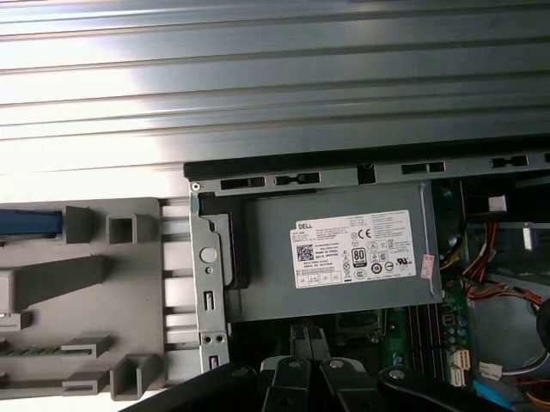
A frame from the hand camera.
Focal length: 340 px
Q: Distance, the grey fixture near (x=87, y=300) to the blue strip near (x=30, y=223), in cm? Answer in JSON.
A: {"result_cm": 11.4}
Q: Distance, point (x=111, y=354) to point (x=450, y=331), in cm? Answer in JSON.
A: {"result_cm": 35.8}
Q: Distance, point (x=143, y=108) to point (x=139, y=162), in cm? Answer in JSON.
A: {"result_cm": 6.1}
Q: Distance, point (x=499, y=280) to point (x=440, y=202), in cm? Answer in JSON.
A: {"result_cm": 9.5}
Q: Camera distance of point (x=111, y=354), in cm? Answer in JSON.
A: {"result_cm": 36.3}
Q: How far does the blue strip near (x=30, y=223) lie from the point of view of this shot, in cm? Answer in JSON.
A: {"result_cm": 29.1}
